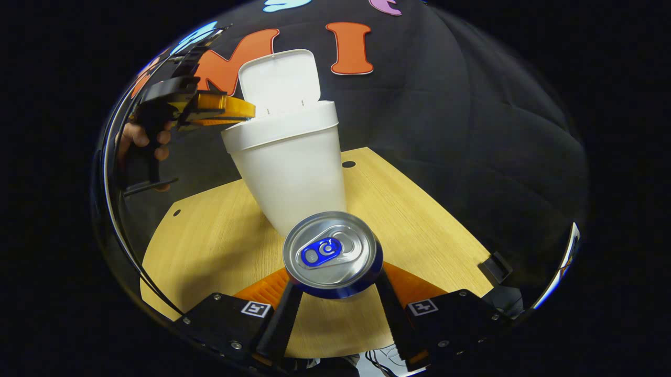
[INFO] point (463, 218) depth (from camera): 63 cm.
[INFO] camera-to-point (258, 212) distance: 40 cm.
[INFO] range to point (321, 303): 20 cm.
[INFO] sensor-to-point (359, 236) distance: 10 cm.
